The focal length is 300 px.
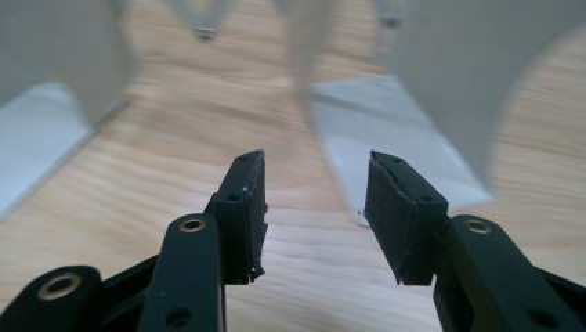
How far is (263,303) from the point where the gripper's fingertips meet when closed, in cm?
6.8

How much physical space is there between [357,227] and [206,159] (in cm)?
10.5

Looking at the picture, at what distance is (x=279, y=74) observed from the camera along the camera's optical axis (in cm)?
26.6

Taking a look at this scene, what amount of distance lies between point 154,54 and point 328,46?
6.65 inches

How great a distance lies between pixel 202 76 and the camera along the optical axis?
0.26 m

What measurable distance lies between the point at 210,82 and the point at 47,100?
0.13 m

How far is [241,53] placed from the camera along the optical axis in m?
0.29

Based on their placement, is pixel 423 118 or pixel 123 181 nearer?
pixel 123 181

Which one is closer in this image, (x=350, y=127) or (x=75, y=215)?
(x=75, y=215)

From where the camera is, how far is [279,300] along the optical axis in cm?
14.1

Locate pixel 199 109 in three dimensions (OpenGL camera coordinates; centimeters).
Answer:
(-7.2, 4.3, -23.3)

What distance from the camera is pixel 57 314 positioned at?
1.91 inches

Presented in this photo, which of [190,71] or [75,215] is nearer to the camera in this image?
[75,215]

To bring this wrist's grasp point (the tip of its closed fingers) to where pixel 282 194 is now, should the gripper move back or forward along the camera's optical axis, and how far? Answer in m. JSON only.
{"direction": "forward", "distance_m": 0.068}

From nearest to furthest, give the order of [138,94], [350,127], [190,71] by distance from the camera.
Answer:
[350,127] < [138,94] < [190,71]

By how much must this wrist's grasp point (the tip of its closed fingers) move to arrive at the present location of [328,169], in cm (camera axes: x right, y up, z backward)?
(1.4, 0.4, -8.1)

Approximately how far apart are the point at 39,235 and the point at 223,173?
0.10 metres

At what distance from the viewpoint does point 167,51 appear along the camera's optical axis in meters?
0.29

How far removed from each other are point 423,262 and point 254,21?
1.066 feet

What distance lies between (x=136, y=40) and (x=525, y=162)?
1.163 feet

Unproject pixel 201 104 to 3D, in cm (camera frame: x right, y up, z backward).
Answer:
(-7.2, 4.8, -23.7)

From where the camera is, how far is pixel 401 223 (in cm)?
8.0

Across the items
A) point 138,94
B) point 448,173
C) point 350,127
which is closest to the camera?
point 448,173

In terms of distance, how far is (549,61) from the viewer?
0.926 ft

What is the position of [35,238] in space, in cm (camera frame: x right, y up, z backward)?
(-13.9, -3.9, -16.1)

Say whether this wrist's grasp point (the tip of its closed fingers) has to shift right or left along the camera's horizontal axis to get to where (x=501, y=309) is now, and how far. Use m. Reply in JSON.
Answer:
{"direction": "right", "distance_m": 0.024}

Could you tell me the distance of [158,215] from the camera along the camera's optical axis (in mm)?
171
